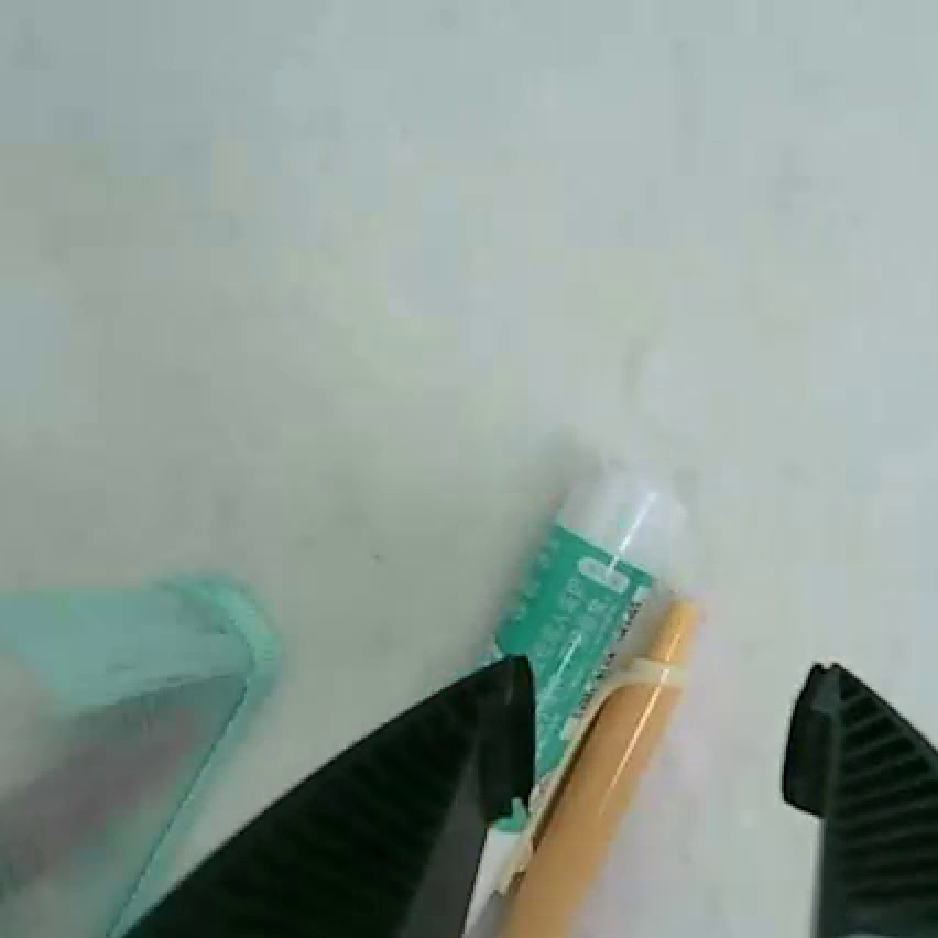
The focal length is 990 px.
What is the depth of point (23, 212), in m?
0.19
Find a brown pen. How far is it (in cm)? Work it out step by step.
Position in the image: (611, 760)
Opposite edges: (542, 817), (606, 847)
Apparent size = √((606 - 542)² + (847 - 817)²) = 71 px
Actual size ≈ 1.2 cm
Depth = focal length · actual size / apparent size = 990 · 1.2 / 71 = 16.7 cm
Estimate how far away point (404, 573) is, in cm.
18.7
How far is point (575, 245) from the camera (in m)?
0.18
